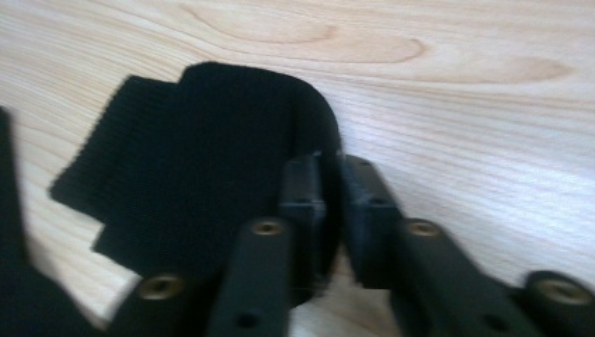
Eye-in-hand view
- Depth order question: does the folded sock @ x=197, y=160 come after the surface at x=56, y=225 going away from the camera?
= no
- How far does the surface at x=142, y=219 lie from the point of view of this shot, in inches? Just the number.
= 4.2
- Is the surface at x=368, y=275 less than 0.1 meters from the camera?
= yes
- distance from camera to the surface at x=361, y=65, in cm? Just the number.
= 13.4
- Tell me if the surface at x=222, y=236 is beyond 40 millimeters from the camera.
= yes
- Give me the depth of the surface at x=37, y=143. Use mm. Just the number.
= 169
